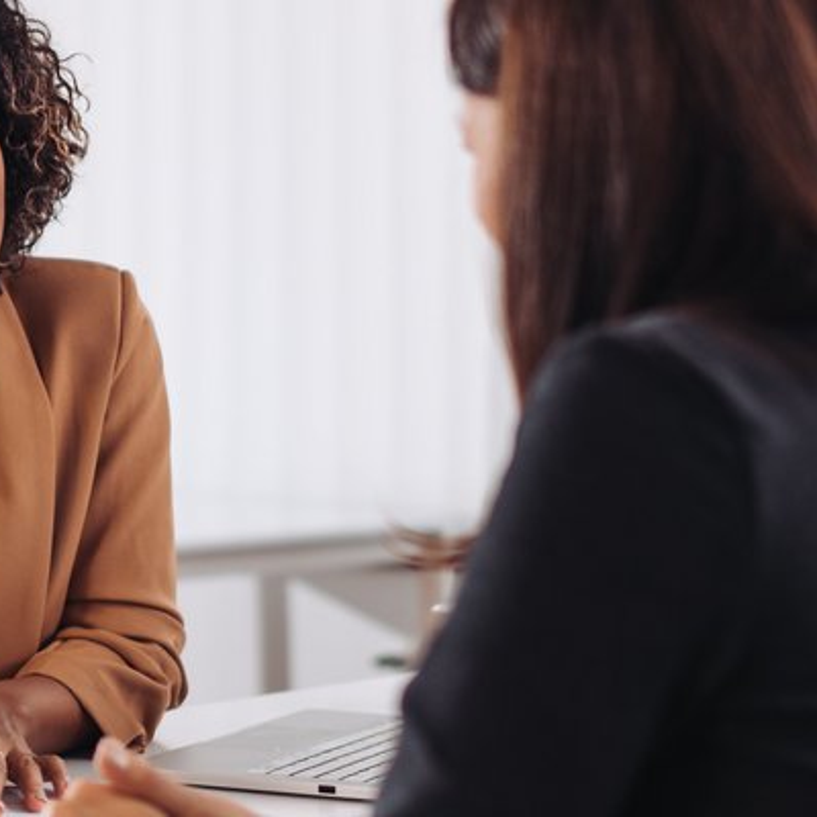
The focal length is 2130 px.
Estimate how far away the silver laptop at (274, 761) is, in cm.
150.6
